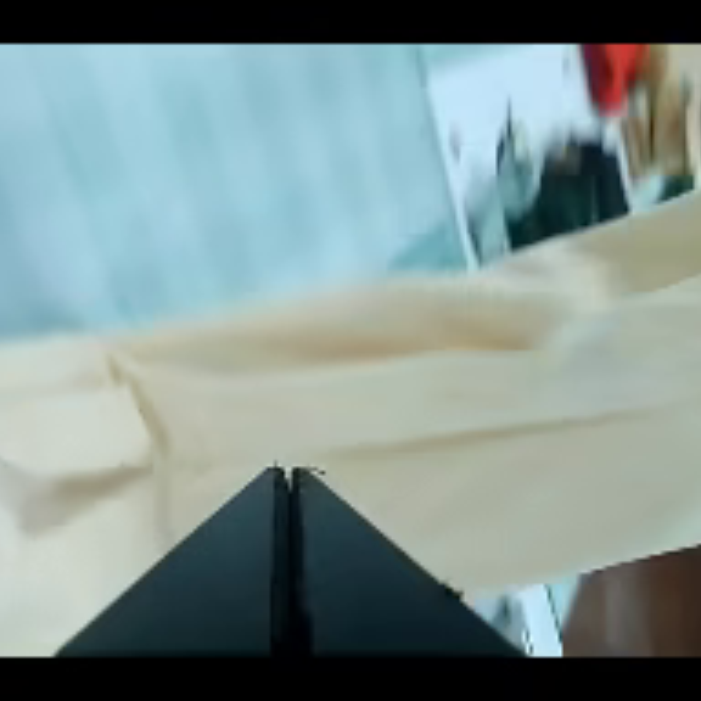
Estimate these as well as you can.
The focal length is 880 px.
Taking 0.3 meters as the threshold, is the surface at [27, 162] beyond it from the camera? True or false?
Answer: true
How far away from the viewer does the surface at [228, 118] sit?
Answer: approximately 0.487 meters
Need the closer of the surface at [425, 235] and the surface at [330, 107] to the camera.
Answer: the surface at [330, 107]
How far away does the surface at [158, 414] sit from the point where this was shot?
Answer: approximately 0.428 meters
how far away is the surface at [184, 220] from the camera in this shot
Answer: approximately 0.455 meters
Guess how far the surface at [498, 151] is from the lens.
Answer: approximately 0.845 meters
